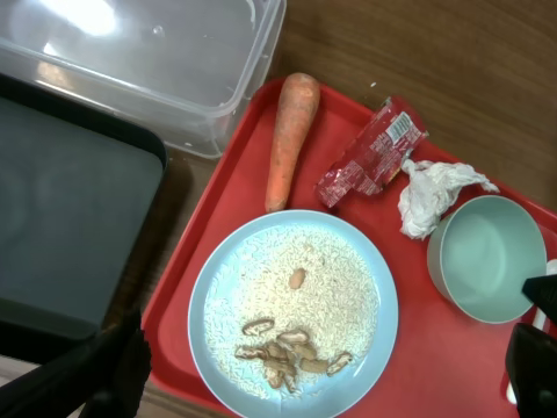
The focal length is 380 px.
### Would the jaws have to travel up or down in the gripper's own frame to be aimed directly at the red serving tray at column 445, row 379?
down

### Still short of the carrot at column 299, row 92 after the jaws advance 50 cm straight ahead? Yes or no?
no

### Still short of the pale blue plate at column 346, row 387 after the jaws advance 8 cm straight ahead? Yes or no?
yes

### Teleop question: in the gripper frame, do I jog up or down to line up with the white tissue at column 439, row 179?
down

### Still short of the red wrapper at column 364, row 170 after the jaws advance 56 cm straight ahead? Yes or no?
no

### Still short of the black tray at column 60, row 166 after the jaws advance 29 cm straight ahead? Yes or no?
no

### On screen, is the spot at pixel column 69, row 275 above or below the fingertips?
above

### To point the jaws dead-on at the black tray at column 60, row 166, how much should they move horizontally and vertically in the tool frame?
left by 22.1 cm; down by 3.1 cm

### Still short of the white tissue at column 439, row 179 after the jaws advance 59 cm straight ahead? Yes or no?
no

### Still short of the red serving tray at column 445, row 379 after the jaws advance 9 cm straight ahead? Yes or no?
yes

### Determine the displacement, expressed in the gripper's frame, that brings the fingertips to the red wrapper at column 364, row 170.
right by 3.5 cm; down by 4.9 cm; forward by 26.3 cm

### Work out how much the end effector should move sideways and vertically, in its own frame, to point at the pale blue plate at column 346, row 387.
right by 1.7 cm; down by 22.2 cm

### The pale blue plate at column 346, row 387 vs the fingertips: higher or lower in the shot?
lower

